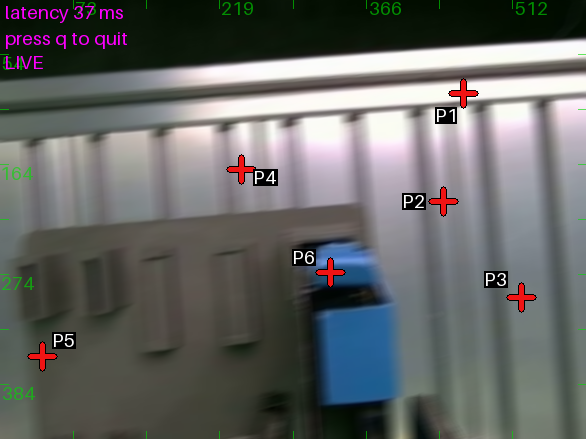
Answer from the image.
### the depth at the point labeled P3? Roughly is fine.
28cm.

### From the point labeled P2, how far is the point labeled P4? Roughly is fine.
13cm.

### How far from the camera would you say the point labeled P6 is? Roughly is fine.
12cm.

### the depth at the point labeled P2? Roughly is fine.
28cm.

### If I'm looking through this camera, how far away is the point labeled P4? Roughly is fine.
29cm.

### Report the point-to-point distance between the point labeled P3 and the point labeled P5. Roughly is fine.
29cm.

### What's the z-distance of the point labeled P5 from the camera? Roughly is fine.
28cm.

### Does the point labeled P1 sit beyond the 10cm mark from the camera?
Yep.

